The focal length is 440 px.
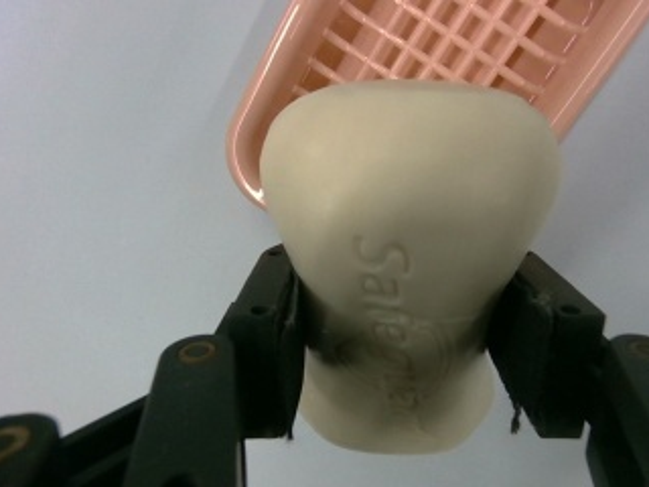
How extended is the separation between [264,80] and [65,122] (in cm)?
10.1

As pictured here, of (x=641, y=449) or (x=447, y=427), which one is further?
(x=447, y=427)

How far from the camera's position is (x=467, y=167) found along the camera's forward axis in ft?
0.22

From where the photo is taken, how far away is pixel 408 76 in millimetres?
146

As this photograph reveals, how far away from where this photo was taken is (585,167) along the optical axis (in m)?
0.14

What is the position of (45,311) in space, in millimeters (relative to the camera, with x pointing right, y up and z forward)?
(-130, -32, 215)

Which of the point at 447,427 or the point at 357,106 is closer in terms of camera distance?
the point at 357,106

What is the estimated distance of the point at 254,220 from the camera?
0.18 m

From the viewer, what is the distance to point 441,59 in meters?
0.14

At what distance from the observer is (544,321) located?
7.2 cm

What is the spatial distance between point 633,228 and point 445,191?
0.12 m

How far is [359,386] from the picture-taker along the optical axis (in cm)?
9.2

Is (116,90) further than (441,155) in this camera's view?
Yes

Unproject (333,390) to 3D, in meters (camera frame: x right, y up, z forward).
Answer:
(0.002, -0.032, 0.096)

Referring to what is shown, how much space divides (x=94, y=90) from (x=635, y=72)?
0.647ft

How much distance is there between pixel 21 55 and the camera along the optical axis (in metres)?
0.18

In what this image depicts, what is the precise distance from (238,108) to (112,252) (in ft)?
0.32

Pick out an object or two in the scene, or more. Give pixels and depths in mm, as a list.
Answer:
- dish [455, 51]: 141 mm
